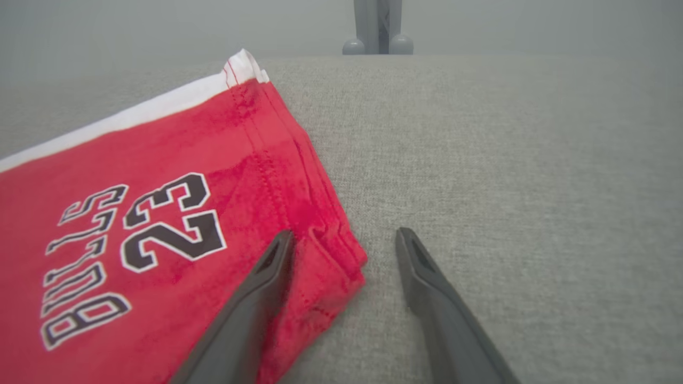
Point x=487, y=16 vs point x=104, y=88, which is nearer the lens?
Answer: point x=104, y=88
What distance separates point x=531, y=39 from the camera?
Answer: ~0.384 meters
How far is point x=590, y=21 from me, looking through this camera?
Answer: ~0.339 meters
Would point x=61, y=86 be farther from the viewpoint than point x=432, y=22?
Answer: no
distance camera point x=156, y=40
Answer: ~0.505 meters
